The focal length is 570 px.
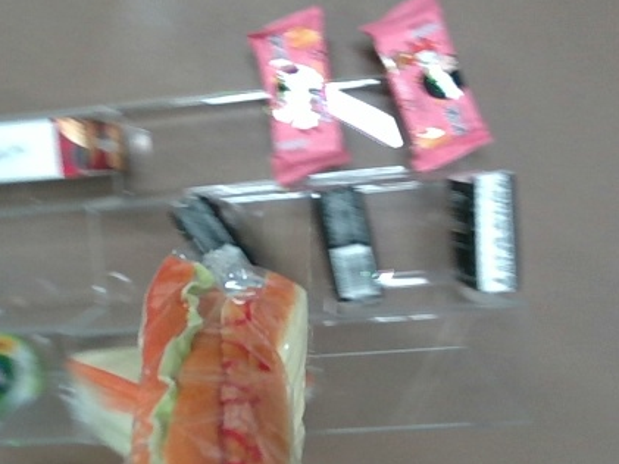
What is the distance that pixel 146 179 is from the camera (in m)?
0.49

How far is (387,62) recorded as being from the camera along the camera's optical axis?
423 millimetres

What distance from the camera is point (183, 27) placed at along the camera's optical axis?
484 millimetres

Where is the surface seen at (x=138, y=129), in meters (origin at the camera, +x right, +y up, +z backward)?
(-0.151, 0.090, -0.491)

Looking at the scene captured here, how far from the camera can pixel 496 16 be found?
1.589 ft

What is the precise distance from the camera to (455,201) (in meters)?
0.39

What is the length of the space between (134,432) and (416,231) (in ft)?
1.31

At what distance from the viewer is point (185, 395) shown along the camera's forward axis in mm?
123

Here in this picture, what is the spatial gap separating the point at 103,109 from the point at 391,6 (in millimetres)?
262

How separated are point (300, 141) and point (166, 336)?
302 mm

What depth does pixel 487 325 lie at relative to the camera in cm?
50.5

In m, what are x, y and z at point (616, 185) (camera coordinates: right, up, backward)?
(0.254, 0.038, -0.496)

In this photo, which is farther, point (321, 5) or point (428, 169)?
point (321, 5)

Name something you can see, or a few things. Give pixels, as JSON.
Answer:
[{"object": "clear-wrapped wedge", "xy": [219, 410]}]

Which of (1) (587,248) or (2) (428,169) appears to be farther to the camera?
(1) (587,248)

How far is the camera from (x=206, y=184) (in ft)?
1.62

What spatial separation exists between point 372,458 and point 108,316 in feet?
0.90

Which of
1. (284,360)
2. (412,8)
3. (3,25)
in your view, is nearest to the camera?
(284,360)
